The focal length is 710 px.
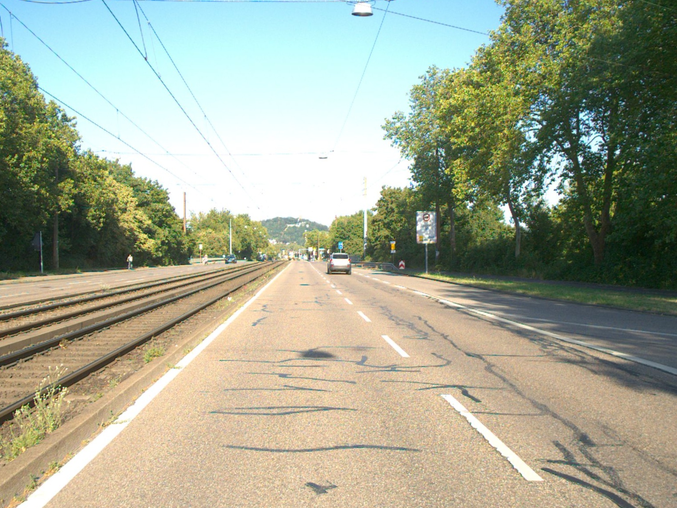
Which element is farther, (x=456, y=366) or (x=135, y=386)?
(x=456, y=366)

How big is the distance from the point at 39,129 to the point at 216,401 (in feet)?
172

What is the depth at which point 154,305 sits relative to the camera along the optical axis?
23.7 m

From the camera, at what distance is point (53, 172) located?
218 feet

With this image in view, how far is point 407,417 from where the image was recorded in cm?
692

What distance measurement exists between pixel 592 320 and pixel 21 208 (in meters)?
48.9

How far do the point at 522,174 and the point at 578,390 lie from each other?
30450 mm

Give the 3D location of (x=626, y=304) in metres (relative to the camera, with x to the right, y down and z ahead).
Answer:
(9.53, 1.59, 23.89)

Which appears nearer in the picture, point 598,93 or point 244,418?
point 244,418

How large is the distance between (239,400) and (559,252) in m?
50.0

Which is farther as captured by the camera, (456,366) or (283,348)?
(283,348)

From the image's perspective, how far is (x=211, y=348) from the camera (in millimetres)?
11911

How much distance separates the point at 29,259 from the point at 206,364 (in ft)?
198

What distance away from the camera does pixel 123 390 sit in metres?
7.42

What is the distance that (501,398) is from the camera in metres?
7.91

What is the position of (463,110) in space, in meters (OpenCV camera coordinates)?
(7.04, -7.68, 40.43)

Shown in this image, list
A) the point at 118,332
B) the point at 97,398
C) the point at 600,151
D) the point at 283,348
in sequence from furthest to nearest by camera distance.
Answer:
the point at 600,151
the point at 118,332
the point at 283,348
the point at 97,398

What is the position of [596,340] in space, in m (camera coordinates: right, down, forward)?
(4.86, 1.56, 13.62)

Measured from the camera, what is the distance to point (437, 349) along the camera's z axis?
11909 millimetres

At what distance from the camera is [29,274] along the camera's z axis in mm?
58984

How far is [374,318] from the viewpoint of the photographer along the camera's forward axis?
17.9m

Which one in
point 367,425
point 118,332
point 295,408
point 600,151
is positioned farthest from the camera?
point 600,151

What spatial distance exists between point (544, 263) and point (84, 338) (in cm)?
4563
